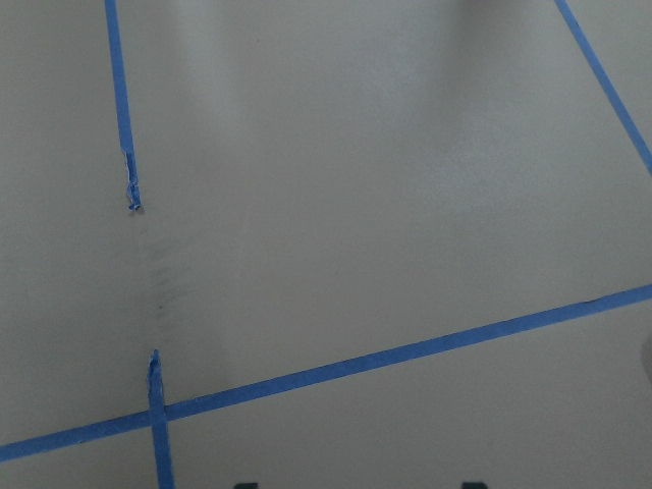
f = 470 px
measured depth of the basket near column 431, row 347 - not in view
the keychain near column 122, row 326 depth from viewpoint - keychain not found
